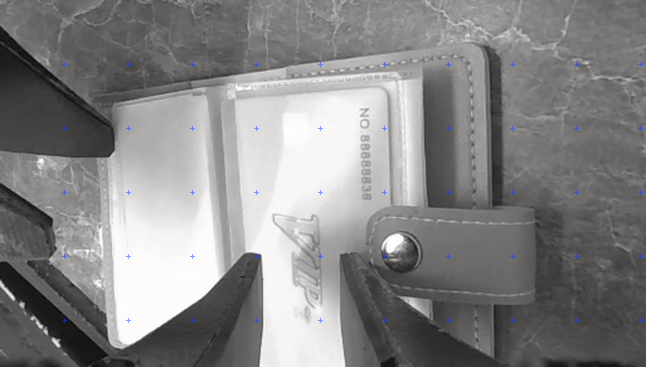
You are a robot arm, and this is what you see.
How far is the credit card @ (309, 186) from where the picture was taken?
~15.4 centimetres
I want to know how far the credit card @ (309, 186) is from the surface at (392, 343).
~7.6 centimetres
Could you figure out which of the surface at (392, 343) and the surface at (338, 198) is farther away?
The surface at (338, 198)
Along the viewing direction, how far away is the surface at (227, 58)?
~18.2 centimetres
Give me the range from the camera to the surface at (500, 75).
~13.5 centimetres
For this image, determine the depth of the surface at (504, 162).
~13.7 centimetres
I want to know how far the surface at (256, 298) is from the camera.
~12.2 centimetres
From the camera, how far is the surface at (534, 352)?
~13.7 centimetres
